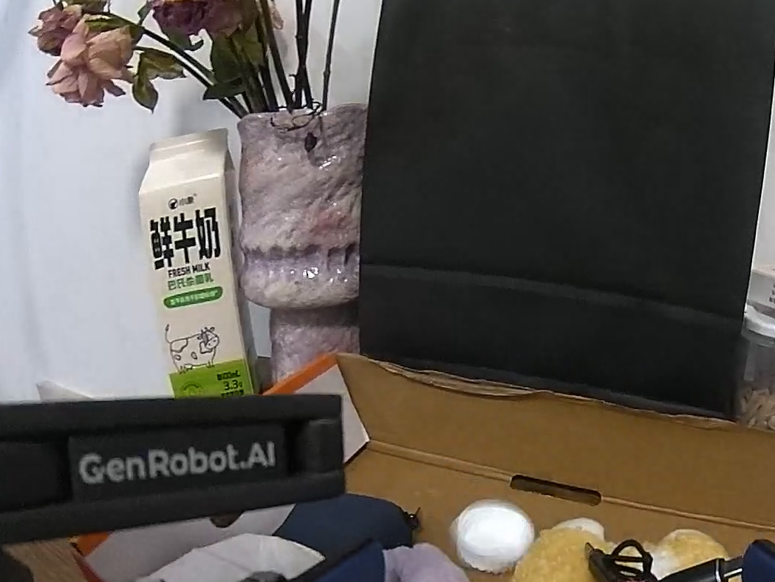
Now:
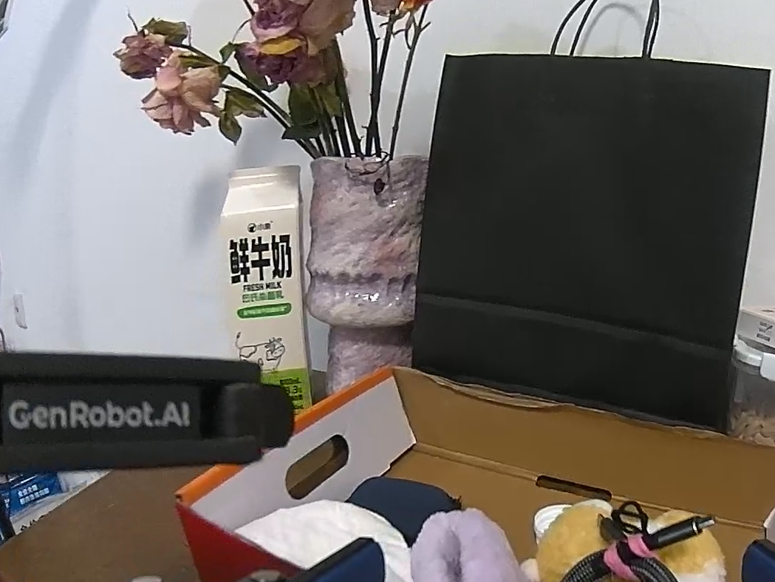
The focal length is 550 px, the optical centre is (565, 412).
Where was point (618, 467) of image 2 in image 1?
[609, 463]
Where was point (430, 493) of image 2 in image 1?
[382, 511]
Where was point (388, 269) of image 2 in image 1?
[327, 239]
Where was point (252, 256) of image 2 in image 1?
[175, 236]
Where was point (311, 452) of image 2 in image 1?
hidden
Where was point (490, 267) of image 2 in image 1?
[445, 228]
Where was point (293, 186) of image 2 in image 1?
[220, 152]
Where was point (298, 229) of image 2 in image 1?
[226, 201]
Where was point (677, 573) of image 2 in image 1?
out of view
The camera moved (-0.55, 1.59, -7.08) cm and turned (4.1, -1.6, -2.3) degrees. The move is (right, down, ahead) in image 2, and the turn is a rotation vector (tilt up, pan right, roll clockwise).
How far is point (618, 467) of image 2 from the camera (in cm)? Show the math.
Same point in image 1: (609, 463)
Lens distortion: small
Corrected for the turn = (609, 463) rotated by (-4.1, 1.6, 2.3) degrees = (622, 505)
Shift in y = 505 - 467 = 38 px
Pixels from centre = 505 - 412 = 93 px
Depth = (focal length * move down - pixels from centre * move ahead) / shift = (550 * 1.59 - 93 * (-7.08)) / 38 = (874.5 - (-658.44)) / 38 = 1532.94 / 38 = 40.3 cm
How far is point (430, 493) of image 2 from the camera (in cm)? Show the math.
Same point in image 1: (382, 511)
Lens distortion: too large to triangulate
Depth ~ 34.5 cm
